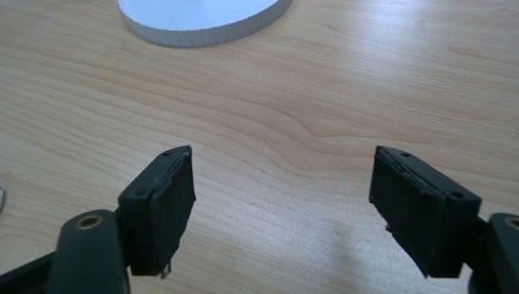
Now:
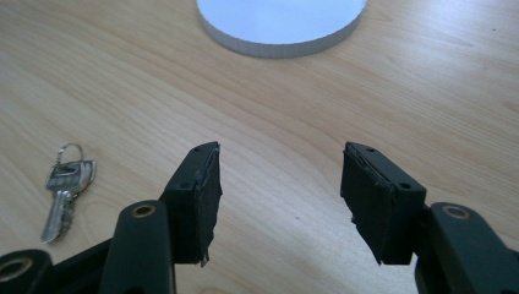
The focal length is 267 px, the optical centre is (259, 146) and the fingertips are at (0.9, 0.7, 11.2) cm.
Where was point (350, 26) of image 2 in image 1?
[282, 2]
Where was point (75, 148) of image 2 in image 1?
out of view
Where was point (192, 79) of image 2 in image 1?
[121, 80]
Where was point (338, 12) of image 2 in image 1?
out of view
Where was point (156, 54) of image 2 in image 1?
[78, 62]
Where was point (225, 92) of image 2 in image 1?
[159, 87]
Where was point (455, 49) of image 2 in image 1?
[391, 9]
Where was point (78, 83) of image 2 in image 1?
out of view
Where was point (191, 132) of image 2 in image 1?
[122, 135]
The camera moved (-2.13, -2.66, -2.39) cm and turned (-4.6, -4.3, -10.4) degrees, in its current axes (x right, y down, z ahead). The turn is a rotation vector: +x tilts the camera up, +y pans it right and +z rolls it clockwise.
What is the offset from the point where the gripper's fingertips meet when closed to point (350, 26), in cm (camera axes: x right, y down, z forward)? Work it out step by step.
In image 1: (282, 2)
Lens distortion: small
Without the rotation = (282, 2) rotated by (4.6, 4.3, 10.4) degrees = (333, -20)
Parallax in y = -20 - 26 = -46 px
Pixels from centre = -20 - 146 = -166 px
Depth = (focal length * move down - pixels from centre * move ahead) / parallax = (267 * (-2.66) - (-166) * (-2.39)) / (-46) = (-710.22 - 396.74) / (-46) = -1106.96 / (-46) = 24.1 cm
Right of the camera = (x - centre x) * depth / focal length = (350 - 259) * 24.1 / 267 = 8.2 cm
Down from the camera = (y - centre y) * depth / focal length = (26 - 146) * 24.1 / 267 = -10.8 cm
From the fingertips = (right, down, depth) - fingertips = (8.2, -10.8, 24.1) - (0.9, 0.7, 11.2) = (7.3, -11.5, 12.9) cm
Between the fingers? no
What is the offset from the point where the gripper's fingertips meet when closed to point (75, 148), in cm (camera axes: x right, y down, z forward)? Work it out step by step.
In image 1: out of view, so can't triangulate
Depth by eye ~ 20.3 cm
Right of the camera = (x - centre x) * depth / focal length = (75 - 259) * 20.3 / 267 = -14.0 cm
Down from the camera = (y - centre y) * depth / focal length = (148 - 146) * 20.3 / 267 = 0.2 cm
From the fingertips = (right, down, depth) - fingertips = (-14.0, 0.2, 20.3) - (0.9, 0.7, 11.2) = (-14.9, -0.5, 9.1) cm
Between the fingers? no
